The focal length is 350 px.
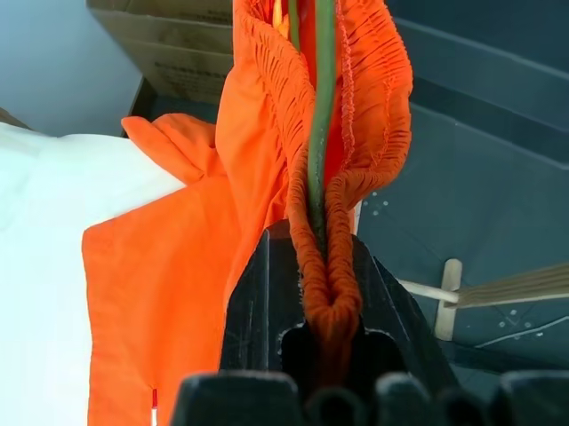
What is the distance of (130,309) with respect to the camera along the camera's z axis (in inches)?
11.08

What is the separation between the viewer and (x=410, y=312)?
0.208ft

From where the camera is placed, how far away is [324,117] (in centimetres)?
8.5

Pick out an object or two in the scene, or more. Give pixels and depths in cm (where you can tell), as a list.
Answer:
- shorts (267,151): 14.8 cm
- wire hanger (318,115)

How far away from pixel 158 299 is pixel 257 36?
0.707 feet

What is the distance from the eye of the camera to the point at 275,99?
0.137 m

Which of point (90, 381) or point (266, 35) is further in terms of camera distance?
point (90, 381)

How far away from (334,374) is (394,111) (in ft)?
0.299

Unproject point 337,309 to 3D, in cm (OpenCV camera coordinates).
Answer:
(1.0, 1.7, 6.0)

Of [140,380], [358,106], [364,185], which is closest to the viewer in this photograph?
[364,185]

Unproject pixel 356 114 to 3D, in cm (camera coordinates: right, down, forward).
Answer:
(2.7, -3.3, 12.4)

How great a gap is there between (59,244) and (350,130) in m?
0.312

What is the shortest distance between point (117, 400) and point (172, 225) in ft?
0.463

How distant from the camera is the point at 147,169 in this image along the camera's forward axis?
13.54 inches

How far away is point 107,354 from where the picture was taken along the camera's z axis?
27.7 centimetres

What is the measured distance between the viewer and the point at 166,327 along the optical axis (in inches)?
10.80

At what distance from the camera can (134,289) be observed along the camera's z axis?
0.286m
